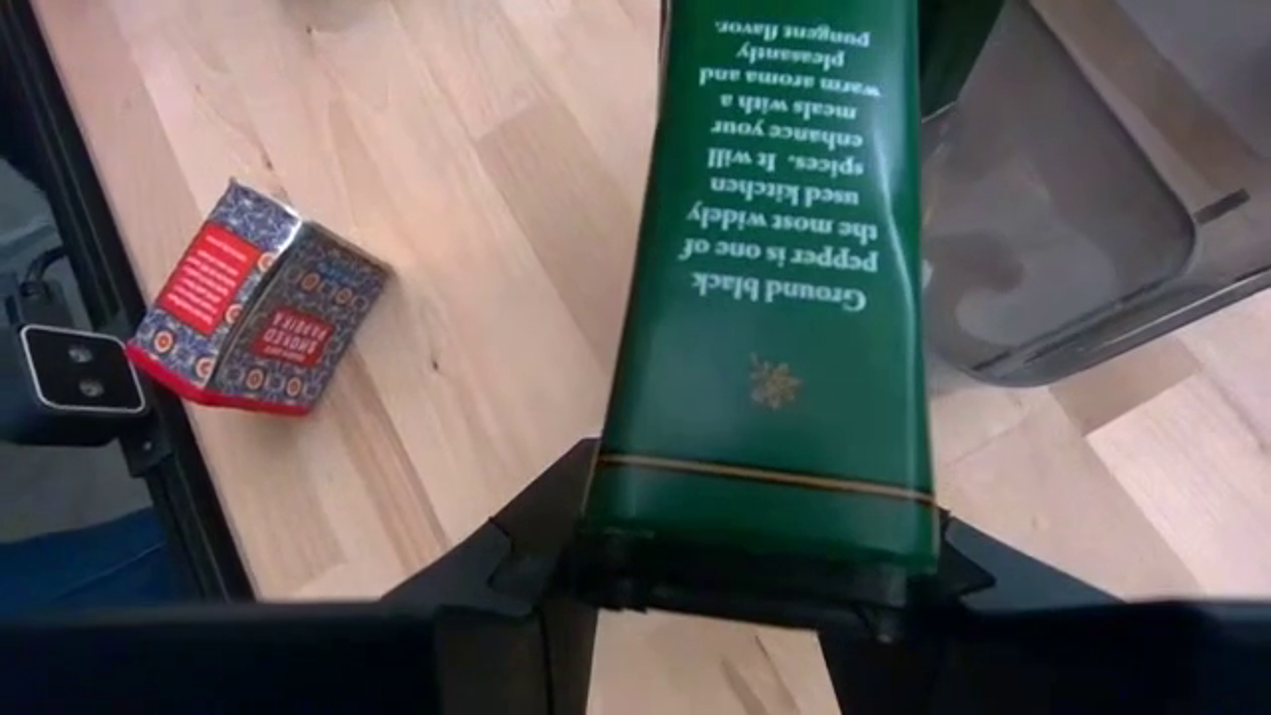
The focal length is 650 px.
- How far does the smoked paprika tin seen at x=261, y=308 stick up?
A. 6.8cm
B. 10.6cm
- A
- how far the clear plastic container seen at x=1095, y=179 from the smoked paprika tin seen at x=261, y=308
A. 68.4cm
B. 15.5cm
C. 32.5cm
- C
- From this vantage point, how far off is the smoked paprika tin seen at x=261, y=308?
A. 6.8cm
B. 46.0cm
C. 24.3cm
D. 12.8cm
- C
